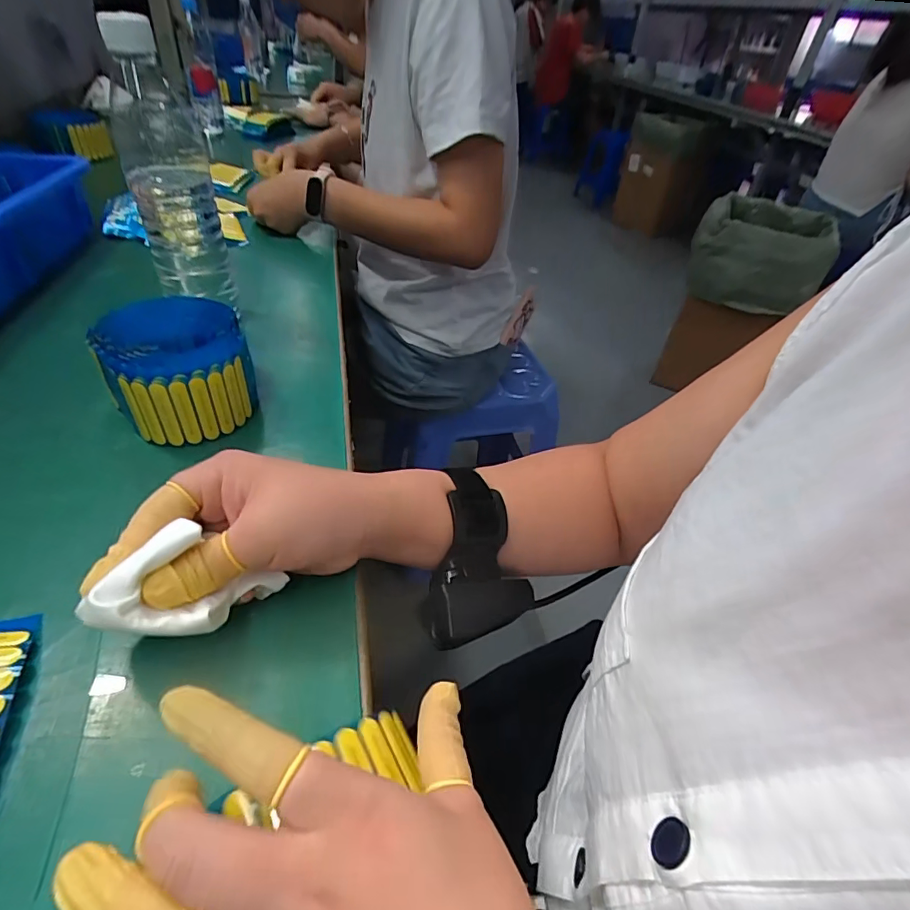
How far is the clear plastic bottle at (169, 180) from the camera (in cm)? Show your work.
Edge pixels: (120, 12), (206, 298)
True size ≈ 24.5 cm
Size in pixels = √((206 − 120)² + (298 − 12)²) = 299 px
Focal length ≈ 500 px
Distance = focal length × true size ÷ size in pixels = 500 × 24.5 ÷ 299 = 41.0 cm
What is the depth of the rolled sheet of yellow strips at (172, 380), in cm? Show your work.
Edge pixels: (100, 371), (254, 371)
True size ≈ 11.6 cm
Size in pixels = 254 − 100 = 154 px
Distance = focal length × true size ÷ size in pixels = 500 × 11.6 ÷ 154 = 37.7 cm
